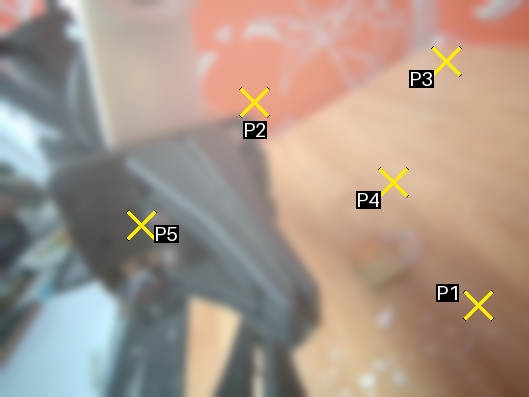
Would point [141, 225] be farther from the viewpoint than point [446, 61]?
No.
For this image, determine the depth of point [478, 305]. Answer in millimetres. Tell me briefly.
Somewhere near 199 mm.
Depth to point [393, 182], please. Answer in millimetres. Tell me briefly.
329 mm from the camera.
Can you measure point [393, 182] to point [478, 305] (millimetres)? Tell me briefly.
Around 170 mm, point to point.
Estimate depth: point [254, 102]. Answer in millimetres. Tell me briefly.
606 mm.
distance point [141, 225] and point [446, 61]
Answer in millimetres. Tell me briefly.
Around 672 mm.
